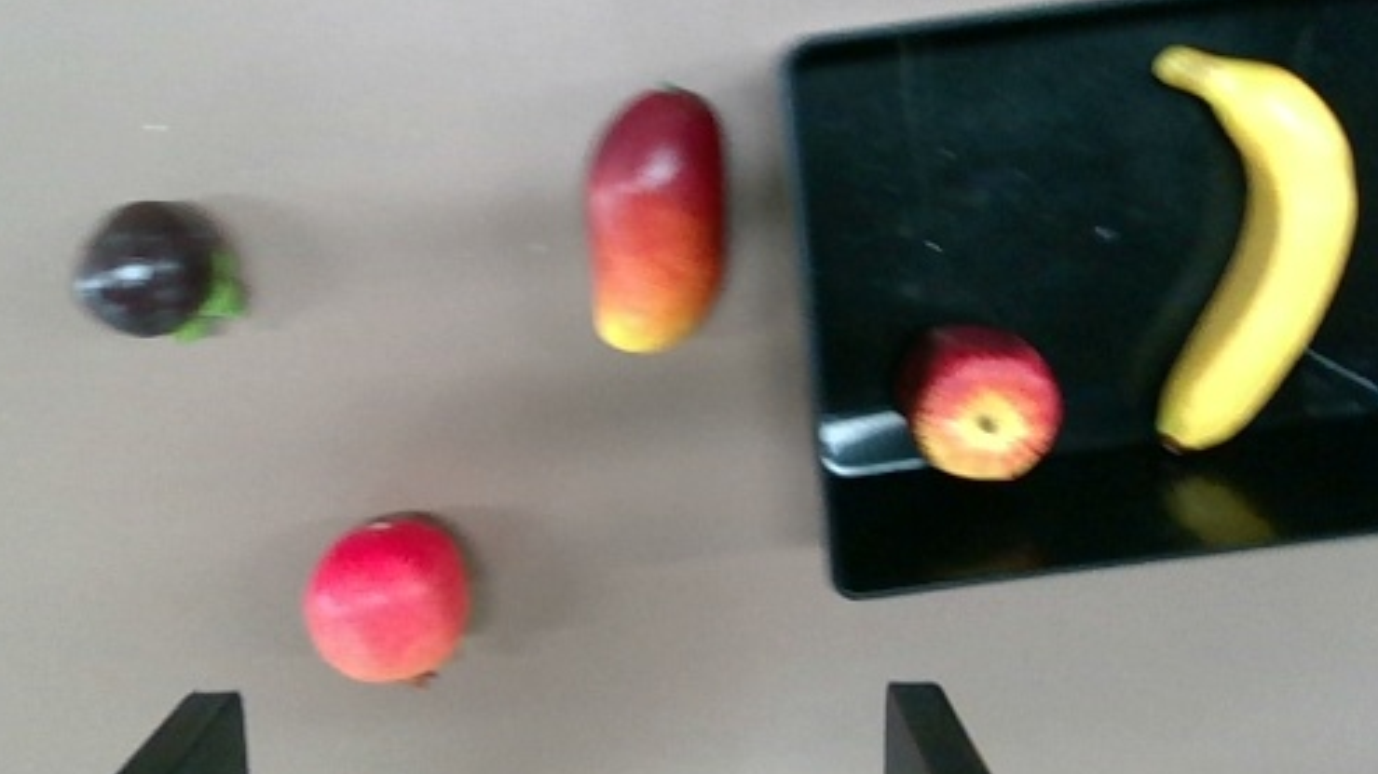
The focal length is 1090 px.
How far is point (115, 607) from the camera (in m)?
0.585
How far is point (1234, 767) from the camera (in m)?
0.606
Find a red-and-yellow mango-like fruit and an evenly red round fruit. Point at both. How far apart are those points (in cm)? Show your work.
Red-and-yellow mango-like fruit: at (658, 219), depth ≈ 46.2 cm
Evenly red round fruit: at (384, 599), depth ≈ 51.3 cm
Difference in the image plane ≈ 21.8 cm
Depth difference = 51.3 − 46.2 = 5.1 cm
Distance = √(difference in the image plane² + depth difference²) = √(21.8² + 5.1²) = 22.4 cm
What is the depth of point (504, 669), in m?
0.593
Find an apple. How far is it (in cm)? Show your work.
Pixel: (982, 403)
Opposite edges: (901, 405), (1060, 405)
Size in the image = 1060 − 901 = 159 px
Actual size ≈ 7.1 cm
Distance from the camera = focal length × actual size / size in the image = 1090 × 7.1 / 159 = 48.7 cm
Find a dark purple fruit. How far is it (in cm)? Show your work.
Pixel: (152, 269)
Opposite edges: (78, 265), (242, 275)
Size in the image = √((242 − 78)² + (275 − 265)²) = 164 px
Actual size ≈ 7.1 cm
Distance from the camera = focal length × actual size / size in the image = 1090 × 7.1 / 164 = 47.2 cm
